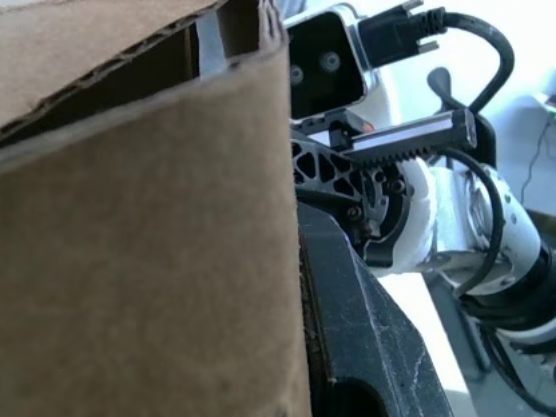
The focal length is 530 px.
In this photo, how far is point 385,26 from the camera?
0.212 m

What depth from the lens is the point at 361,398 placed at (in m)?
0.061

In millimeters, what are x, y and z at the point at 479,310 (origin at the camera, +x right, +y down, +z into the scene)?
(124, 63, 344)

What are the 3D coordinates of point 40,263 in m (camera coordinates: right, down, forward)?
(-0.023, 0.005, 0.049)

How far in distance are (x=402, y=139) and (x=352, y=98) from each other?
0.105 ft

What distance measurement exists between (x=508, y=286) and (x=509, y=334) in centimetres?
4.6

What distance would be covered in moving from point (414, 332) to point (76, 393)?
0.041 m

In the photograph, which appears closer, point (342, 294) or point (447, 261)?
point (342, 294)

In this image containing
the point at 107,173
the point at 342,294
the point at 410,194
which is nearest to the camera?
the point at 107,173

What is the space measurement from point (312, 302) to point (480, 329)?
340 millimetres

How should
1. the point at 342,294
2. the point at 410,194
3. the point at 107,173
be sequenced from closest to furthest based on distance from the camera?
the point at 107,173, the point at 342,294, the point at 410,194

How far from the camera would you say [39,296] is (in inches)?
1.94

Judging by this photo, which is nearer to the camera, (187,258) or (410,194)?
(187,258)

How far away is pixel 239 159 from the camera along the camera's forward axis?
2.13 inches

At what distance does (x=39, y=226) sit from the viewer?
4.8 cm

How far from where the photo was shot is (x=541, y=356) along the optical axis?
1.179ft

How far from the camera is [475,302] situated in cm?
33.9

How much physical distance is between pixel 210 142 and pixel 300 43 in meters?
0.177

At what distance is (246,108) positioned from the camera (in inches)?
2.09

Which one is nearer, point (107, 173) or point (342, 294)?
point (107, 173)

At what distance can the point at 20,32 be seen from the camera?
5.7cm

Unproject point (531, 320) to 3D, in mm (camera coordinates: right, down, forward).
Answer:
(153, 67, 338)
